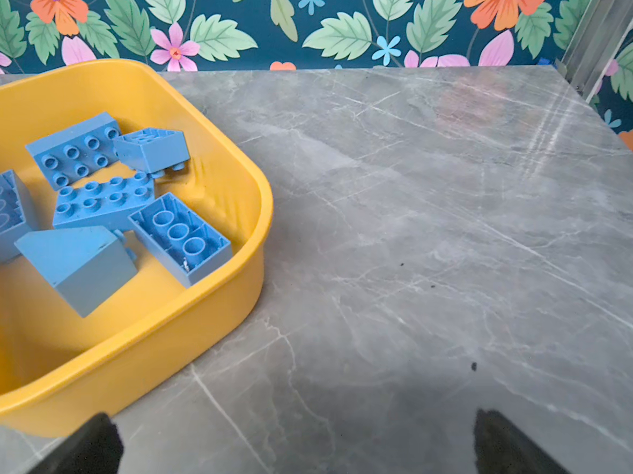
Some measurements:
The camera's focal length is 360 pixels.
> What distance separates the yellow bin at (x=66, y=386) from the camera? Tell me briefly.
Roughly 12.6 centimeters from the viewpoint.
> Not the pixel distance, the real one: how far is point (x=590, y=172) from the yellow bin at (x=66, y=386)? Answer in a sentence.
They're about 35.9 centimeters apart.
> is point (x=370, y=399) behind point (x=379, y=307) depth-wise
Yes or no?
no
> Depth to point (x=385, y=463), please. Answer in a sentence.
It's 16.7 centimeters away.
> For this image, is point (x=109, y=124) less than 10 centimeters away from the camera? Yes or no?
no
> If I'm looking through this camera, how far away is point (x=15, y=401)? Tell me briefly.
Roughly 11.1 centimeters.
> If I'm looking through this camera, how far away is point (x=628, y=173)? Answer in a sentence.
Point (x=628, y=173) sits about 29.5 centimeters away.
